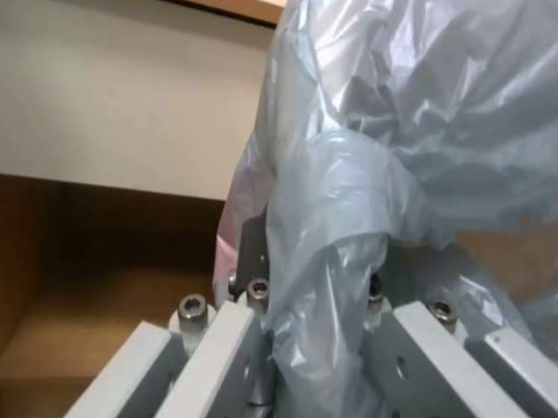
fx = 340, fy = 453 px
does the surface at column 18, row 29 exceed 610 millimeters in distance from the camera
No.

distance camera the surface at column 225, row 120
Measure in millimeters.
Around 325 millimeters.

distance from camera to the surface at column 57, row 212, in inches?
Somewhere near 22.9 inches.

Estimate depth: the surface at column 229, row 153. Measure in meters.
I'd estimate 0.337 meters.

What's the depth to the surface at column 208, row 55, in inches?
The depth is 11.9 inches.

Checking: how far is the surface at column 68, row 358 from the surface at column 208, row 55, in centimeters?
37.4 centimeters or so.

